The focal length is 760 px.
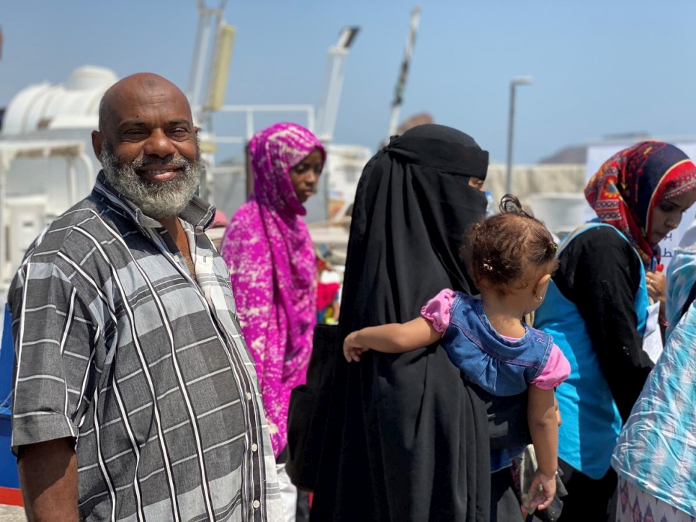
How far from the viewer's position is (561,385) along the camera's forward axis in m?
2.62

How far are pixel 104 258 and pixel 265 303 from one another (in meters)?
1.73

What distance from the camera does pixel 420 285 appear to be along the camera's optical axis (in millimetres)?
2123

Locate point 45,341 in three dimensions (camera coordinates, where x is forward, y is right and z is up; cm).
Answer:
(148, -59, -16)

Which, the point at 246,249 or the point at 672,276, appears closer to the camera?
the point at 672,276

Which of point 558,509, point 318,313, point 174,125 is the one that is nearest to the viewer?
point 174,125

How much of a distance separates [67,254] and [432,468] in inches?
43.1

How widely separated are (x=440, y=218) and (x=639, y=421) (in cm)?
85

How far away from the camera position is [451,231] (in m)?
2.18

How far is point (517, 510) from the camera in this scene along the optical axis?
85.6 inches

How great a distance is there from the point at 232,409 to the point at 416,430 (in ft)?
1.79

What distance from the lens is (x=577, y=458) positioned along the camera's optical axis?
8.38 ft

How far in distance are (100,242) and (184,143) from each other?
1.29 feet

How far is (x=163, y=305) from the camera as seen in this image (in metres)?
1.65

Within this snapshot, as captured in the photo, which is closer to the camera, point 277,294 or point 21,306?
point 21,306

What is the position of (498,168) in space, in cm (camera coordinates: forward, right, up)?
(1770, 351, 216)

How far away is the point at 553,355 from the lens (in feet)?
6.79

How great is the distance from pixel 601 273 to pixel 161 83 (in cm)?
154

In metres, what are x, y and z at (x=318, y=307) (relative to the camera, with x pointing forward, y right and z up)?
(5.02, -0.20, -0.31)

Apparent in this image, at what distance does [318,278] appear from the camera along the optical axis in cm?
524

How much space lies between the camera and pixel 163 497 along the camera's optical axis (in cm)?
160

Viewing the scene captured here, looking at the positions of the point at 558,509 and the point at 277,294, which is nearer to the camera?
the point at 558,509

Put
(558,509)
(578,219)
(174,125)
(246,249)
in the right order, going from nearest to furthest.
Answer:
(174,125), (558,509), (246,249), (578,219)
